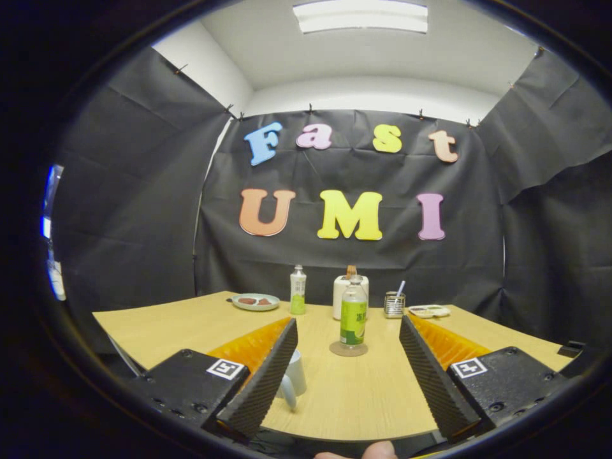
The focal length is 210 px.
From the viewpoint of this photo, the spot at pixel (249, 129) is 130.1 cm away.
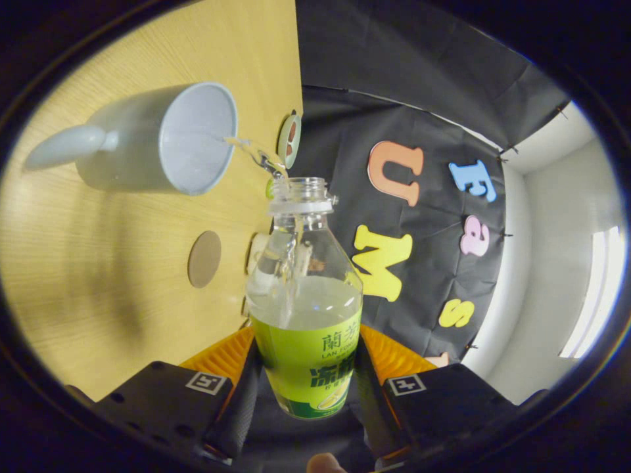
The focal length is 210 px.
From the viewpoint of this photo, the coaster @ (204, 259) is 34.9 cm away.
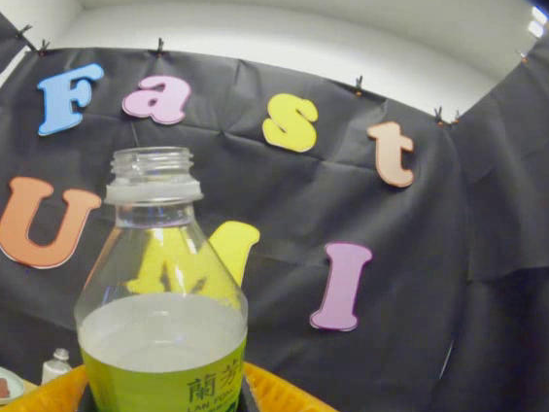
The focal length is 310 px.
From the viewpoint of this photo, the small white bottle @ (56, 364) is 41.0 cm away.
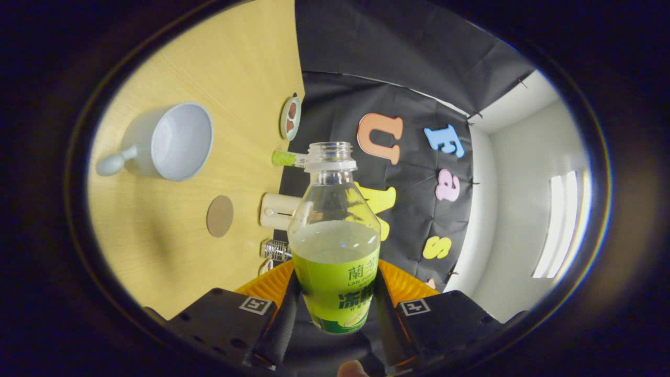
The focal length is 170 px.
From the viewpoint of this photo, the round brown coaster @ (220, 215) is 34.1 cm away.
